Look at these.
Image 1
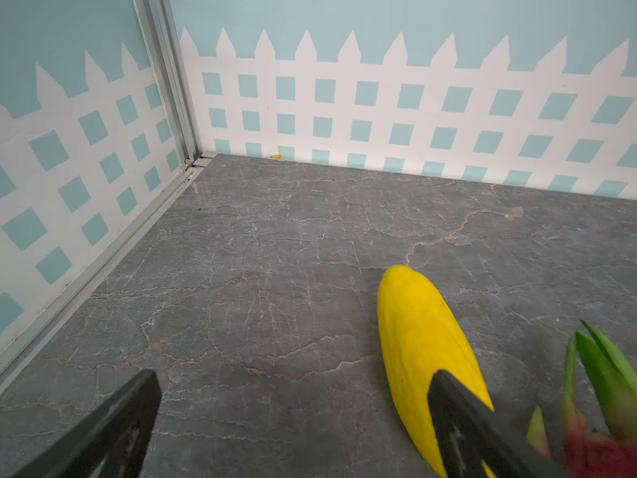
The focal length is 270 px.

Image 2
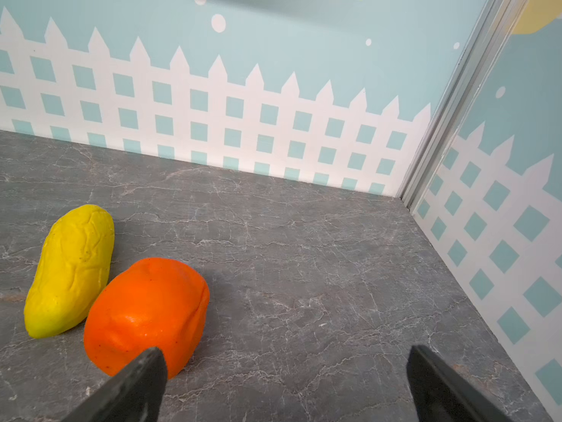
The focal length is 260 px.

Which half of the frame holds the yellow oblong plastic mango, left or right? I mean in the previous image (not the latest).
Right.
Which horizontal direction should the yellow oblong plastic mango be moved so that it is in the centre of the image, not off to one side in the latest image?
Right.
